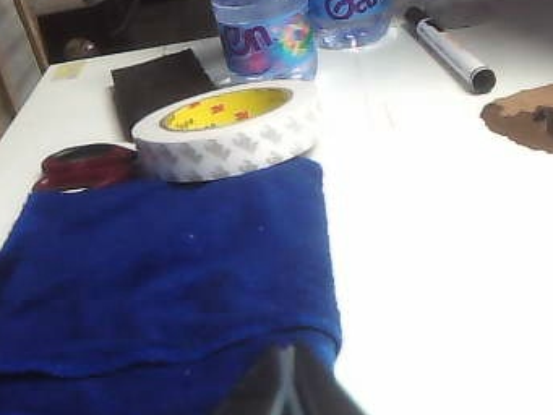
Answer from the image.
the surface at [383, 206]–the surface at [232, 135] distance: 0.09 metres.
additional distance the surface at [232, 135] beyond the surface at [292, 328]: 0.09 metres.
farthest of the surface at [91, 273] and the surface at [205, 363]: The surface at [91, 273].
